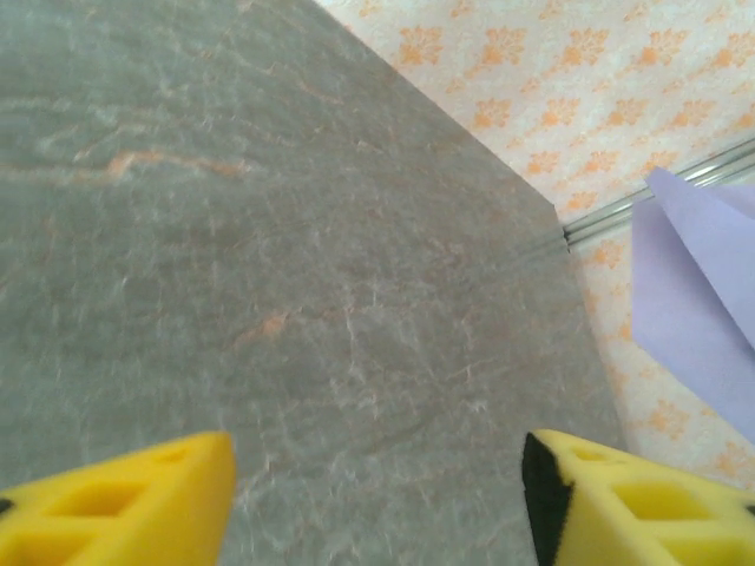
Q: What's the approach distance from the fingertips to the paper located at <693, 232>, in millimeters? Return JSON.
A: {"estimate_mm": 183}
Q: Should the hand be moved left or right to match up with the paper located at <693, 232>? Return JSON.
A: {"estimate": "right"}
